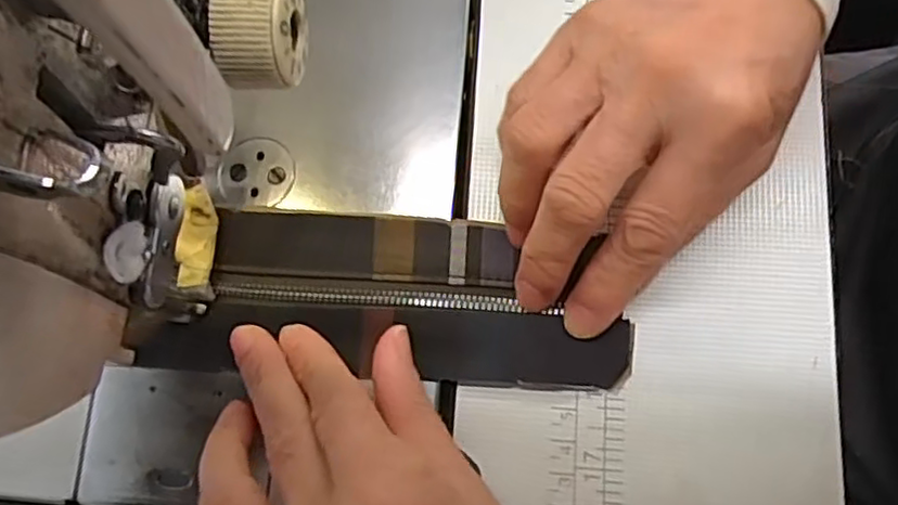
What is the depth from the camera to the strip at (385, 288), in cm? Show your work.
Edges: (133, 332), (631, 357)
Physical size across the view ≈ 16.5 cm
Size in pixels = √((631 - 133)² + (357 - 332)²) = 499 px
Focal length ≈ 710 px
Distance from the camera = focal length · physical size / size in pixels = 710 · 16.5 / 499 = 23.5 cm
